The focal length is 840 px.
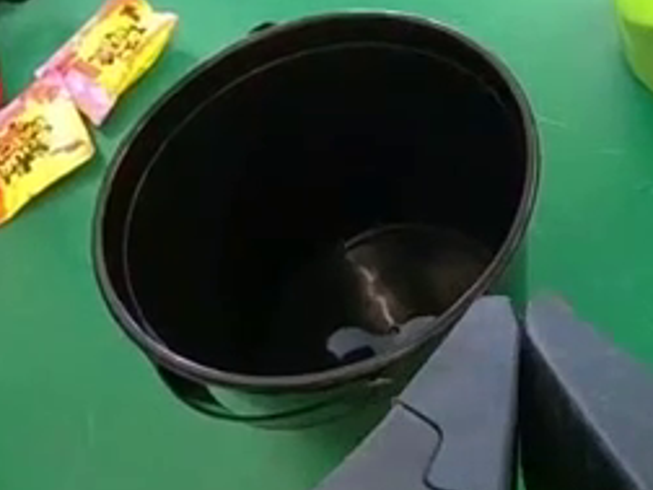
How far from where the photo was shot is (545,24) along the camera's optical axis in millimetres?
433

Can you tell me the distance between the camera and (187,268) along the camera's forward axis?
0.32 metres

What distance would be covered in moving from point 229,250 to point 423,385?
0.27m

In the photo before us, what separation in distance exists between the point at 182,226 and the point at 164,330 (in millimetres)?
52

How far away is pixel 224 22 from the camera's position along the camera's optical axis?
510 millimetres

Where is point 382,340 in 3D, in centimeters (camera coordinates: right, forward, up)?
(2.5, 35.8, -4.0)

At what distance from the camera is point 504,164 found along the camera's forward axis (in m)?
0.29

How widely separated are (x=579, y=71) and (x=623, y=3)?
6.2cm

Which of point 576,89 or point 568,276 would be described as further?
point 576,89

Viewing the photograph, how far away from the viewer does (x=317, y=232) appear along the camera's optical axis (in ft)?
1.24

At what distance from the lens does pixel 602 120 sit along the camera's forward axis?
388mm

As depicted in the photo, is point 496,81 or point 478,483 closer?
point 478,483

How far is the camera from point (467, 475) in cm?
6.2

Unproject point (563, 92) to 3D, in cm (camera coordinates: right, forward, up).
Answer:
(11.9, 40.5, 7.6)

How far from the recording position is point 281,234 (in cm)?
36.6

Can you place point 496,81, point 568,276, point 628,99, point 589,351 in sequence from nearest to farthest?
1. point 589,351
2. point 496,81
3. point 568,276
4. point 628,99

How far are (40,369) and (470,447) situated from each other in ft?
1.22
